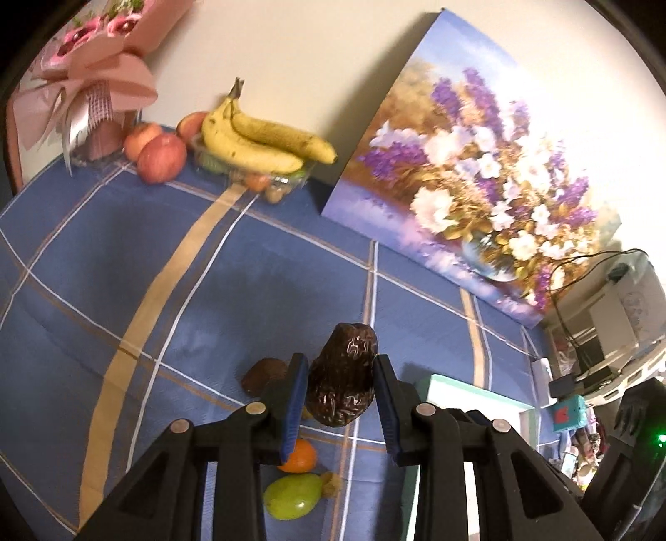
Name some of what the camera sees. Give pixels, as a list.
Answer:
- plain cream wall [316,54]

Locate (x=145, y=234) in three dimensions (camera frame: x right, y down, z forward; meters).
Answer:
(-0.225, -0.068, 0.233)

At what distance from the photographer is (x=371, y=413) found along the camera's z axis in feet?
0.814

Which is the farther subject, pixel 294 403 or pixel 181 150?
pixel 181 150

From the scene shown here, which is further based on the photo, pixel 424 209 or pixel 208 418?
pixel 424 209

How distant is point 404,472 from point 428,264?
32.9 cm

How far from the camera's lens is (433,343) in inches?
13.21

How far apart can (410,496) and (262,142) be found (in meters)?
0.477

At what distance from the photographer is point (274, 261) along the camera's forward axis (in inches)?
11.60

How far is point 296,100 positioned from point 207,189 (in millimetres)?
199

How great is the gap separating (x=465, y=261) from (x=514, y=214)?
0.127 meters

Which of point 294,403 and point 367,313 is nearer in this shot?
point 294,403

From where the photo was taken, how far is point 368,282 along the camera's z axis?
1.123 feet

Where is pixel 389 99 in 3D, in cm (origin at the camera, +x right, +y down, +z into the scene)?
(7.0, -25.5, 26.1)

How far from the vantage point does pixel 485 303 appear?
18.50 inches

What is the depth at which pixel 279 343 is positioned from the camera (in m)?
0.246

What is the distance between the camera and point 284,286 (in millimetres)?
283

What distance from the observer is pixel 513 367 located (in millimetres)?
404
